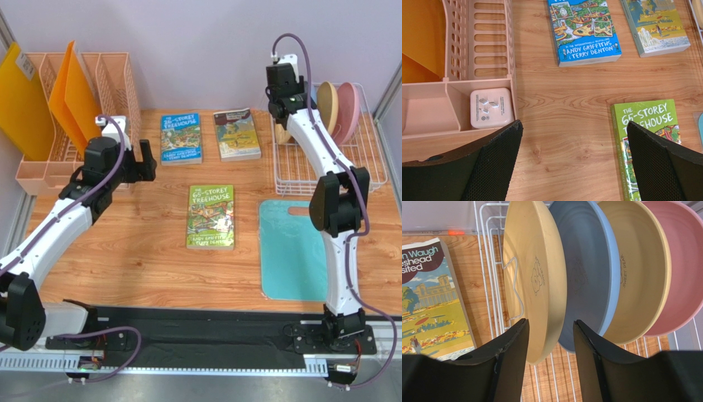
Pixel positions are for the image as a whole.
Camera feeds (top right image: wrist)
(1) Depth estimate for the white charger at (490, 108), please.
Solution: 10.3 inches
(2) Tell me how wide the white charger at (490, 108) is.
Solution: 2.3 inches
